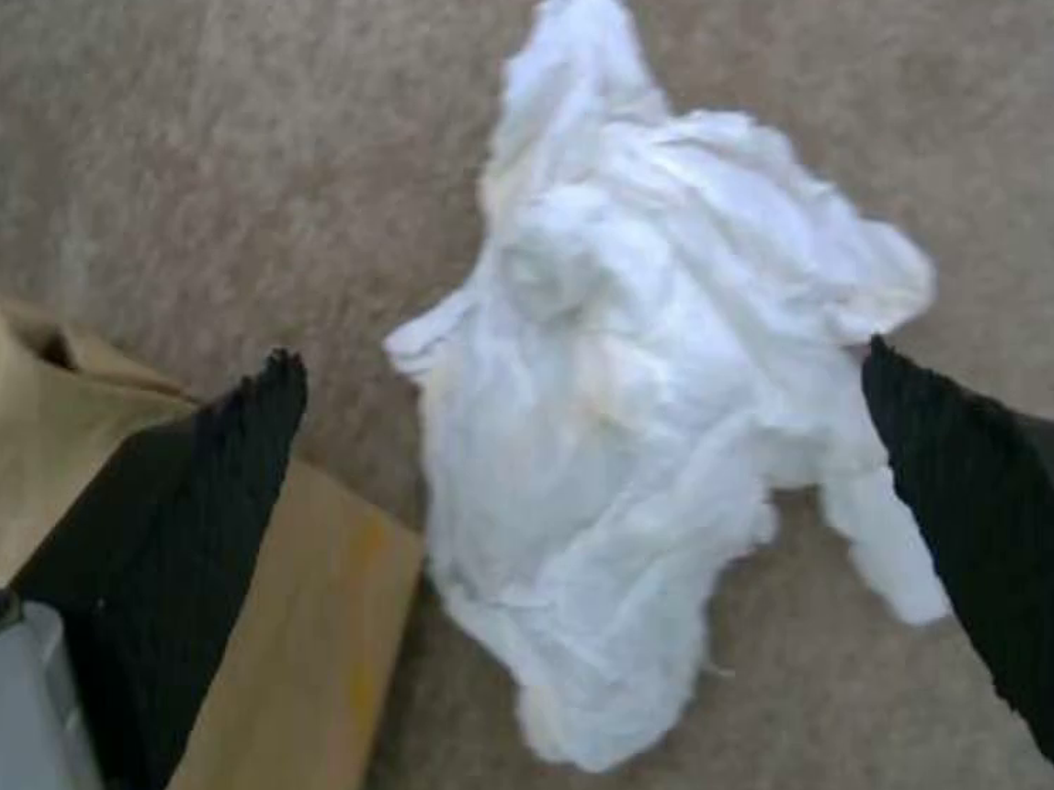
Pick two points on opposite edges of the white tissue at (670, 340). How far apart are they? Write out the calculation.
Physical span ≈ 10.2 cm
Edges: (424, 453), (901, 236)
Span in pixels = √((901 - 424)² + (453 - 236)²) = 524 px
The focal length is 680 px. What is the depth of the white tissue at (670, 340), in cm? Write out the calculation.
Depth = focal length × physical span / span in pixels = 680 × 10.2 / 524 = 13.2 cm
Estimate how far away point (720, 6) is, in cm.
14.8
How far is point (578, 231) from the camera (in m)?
0.125
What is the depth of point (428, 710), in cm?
15.8
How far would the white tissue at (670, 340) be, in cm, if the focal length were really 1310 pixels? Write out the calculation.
Depth = focal length × physical span / span in pixels = 1310 × 10.2 / 524 = 25.5 cm
